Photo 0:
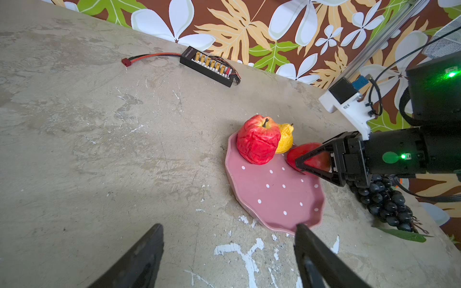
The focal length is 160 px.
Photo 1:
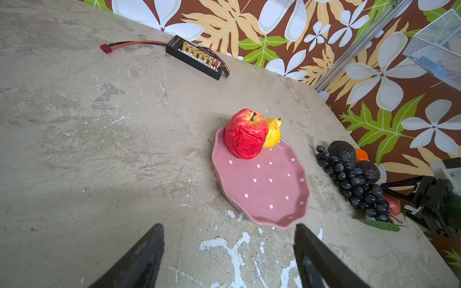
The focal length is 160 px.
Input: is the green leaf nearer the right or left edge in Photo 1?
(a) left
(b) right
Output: (b)
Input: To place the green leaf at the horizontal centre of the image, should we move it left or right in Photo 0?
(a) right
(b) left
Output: (b)
